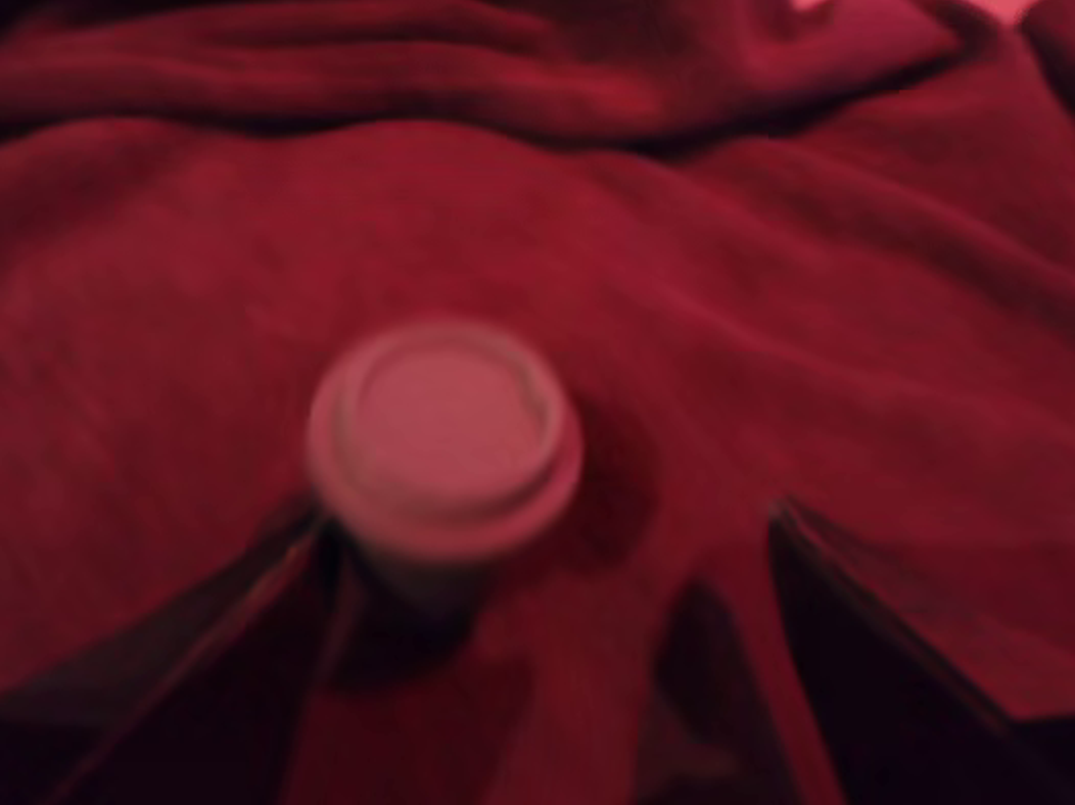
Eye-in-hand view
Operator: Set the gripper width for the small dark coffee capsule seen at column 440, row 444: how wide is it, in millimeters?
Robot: 35mm
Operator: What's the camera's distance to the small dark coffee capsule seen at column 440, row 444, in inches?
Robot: 4.5in
